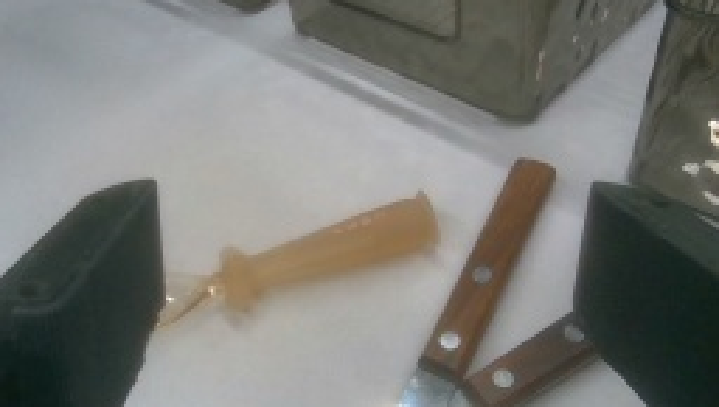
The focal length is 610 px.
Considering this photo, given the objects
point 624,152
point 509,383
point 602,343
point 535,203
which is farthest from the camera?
point 624,152

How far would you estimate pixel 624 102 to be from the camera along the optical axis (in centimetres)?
27.3

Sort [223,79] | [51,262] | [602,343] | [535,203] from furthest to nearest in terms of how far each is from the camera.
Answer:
1. [223,79]
2. [535,203]
3. [602,343]
4. [51,262]

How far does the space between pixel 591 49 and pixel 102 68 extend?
25.9cm

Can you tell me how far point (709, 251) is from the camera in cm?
8.1

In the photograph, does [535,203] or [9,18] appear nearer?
[535,203]

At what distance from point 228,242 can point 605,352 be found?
6.62 inches

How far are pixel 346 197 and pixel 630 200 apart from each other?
162 millimetres

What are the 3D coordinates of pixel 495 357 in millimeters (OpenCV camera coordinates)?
(42, 48, 198)

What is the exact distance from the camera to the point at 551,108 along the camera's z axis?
276 millimetres

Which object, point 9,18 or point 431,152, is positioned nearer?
point 431,152

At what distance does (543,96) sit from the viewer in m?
0.266

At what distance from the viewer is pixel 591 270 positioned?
10.2 centimetres

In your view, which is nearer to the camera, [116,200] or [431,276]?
[116,200]

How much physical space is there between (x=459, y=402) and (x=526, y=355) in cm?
2.4

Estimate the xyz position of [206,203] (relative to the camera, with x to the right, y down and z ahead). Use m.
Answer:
(-0.066, 0.000, 0.257)

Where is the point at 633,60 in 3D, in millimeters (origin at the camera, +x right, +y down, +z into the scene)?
(128, -68, 293)

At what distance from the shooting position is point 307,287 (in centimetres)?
22.2

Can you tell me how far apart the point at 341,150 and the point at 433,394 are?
123 millimetres

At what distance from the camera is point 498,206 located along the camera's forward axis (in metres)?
0.226

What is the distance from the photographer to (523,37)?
23.8 centimetres

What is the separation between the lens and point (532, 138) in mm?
264

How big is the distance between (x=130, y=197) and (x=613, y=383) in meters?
0.159
